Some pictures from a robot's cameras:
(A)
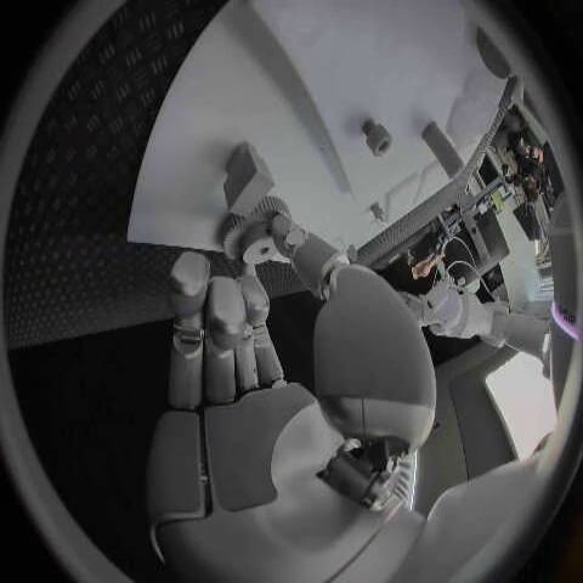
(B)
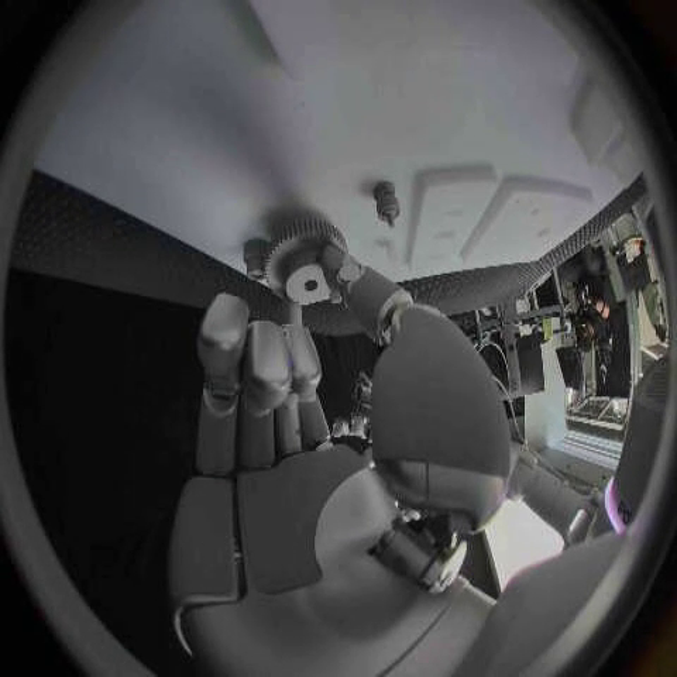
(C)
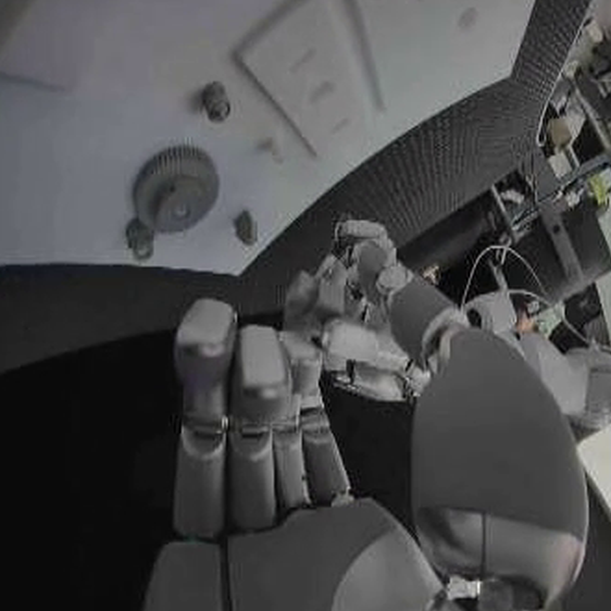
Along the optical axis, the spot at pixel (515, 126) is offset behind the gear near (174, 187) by 12.4 cm.
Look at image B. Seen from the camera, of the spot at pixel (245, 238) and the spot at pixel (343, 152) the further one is the spot at pixel (245, 238).
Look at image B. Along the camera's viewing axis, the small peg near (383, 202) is 9.7 cm out.
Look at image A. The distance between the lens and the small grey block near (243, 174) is 6.6 cm.
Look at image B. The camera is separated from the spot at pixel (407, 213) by 12.2 cm.
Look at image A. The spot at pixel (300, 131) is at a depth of 7.6 cm.
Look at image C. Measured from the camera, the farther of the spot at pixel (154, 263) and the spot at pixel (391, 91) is the spot at pixel (154, 263).
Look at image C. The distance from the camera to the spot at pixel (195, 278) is 29.4 cm.
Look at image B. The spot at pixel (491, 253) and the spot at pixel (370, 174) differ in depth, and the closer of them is the spot at pixel (370, 174).
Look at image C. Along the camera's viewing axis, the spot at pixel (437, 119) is 23.1 cm out.
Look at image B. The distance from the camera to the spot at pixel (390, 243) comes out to 16.2 cm.
